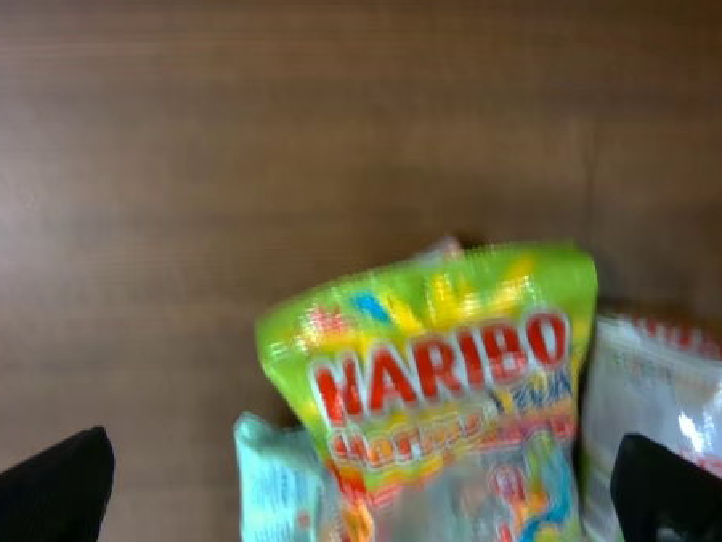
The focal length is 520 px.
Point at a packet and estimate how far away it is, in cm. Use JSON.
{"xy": [422, 355], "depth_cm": 20.1}
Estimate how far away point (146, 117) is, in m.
0.248
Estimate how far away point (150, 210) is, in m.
0.252
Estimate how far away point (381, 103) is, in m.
0.257
